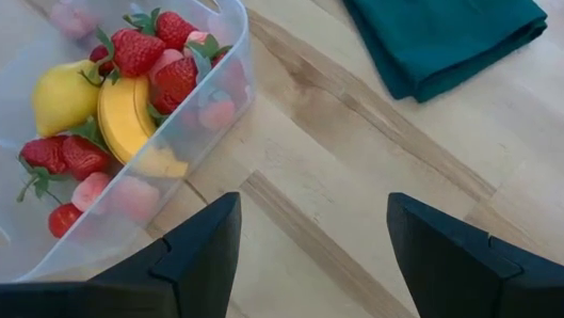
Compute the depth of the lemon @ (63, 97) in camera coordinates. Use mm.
246 mm.

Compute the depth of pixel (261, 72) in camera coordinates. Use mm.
276 mm.

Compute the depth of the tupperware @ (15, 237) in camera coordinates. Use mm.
265 mm.

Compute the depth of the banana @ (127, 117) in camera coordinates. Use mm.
239 mm.

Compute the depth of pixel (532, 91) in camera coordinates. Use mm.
246 mm.

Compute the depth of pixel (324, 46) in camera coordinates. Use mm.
275 mm.

